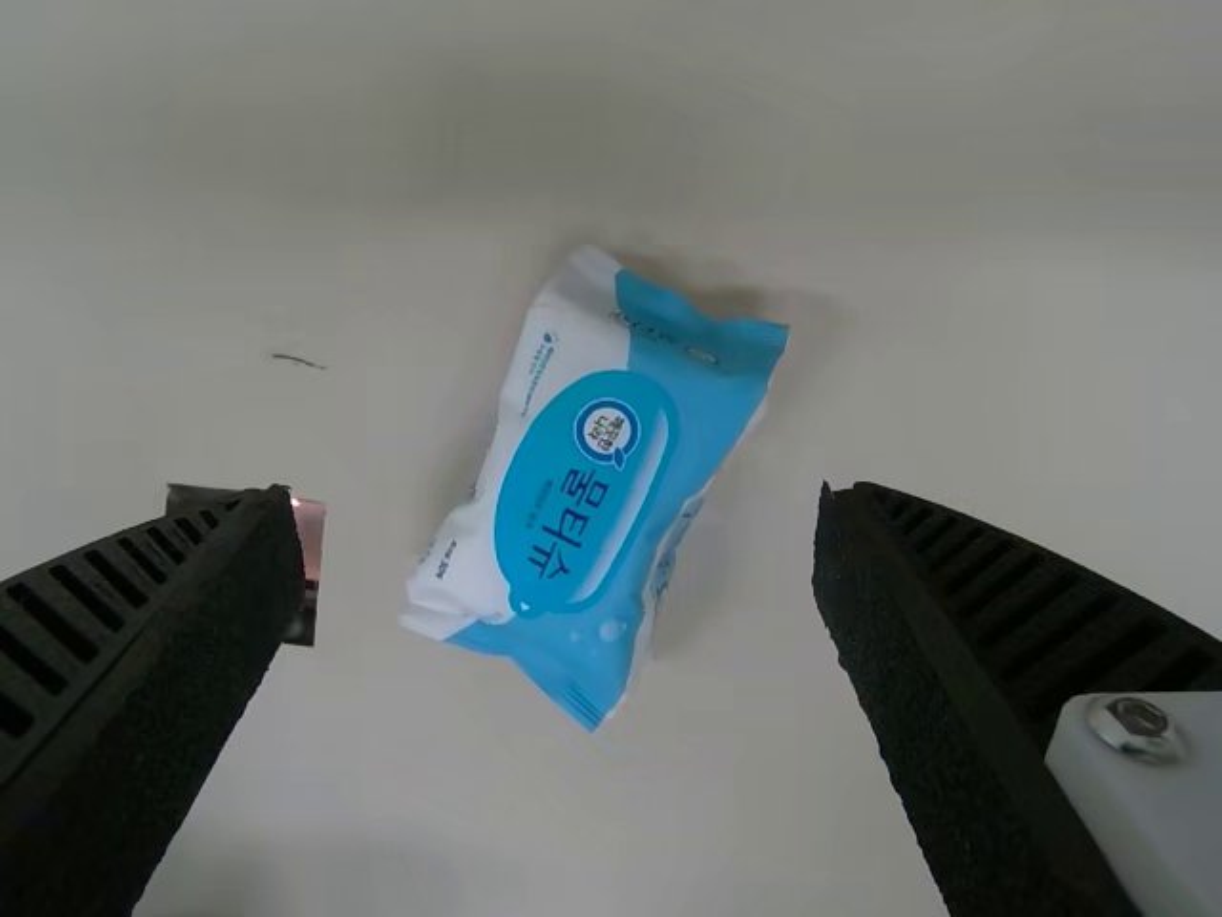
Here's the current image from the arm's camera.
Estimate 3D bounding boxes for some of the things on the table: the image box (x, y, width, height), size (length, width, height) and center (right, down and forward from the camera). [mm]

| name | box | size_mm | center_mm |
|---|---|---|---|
| blue wet wipe pack | [401, 246, 386, 484] | [145, 80, 48] | [-7, 8, 259] |

